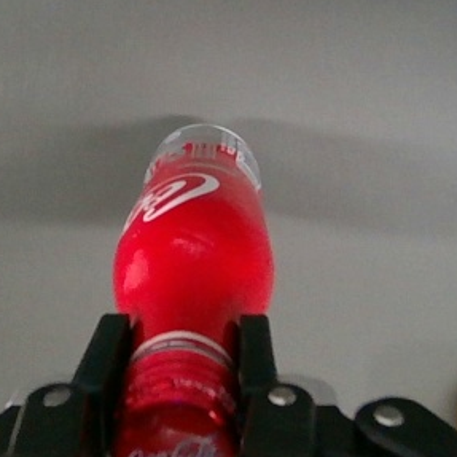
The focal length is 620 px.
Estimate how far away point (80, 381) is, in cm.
11.7
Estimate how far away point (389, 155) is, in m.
0.339
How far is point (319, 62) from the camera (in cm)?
32.3
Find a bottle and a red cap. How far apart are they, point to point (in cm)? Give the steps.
Bottle: at (195, 261), depth ≈ 14.6 cm
Red cap: at (172, 453), depth ≈ 11.0 cm
Gap across the image ≈ 2.7 cm
Depth gap = 14.6 - 11.0 = 3.6 cm
Total distance = √(gap across the image² + depth gap²) = √(2.7² + 3.6²) = 4.5 cm
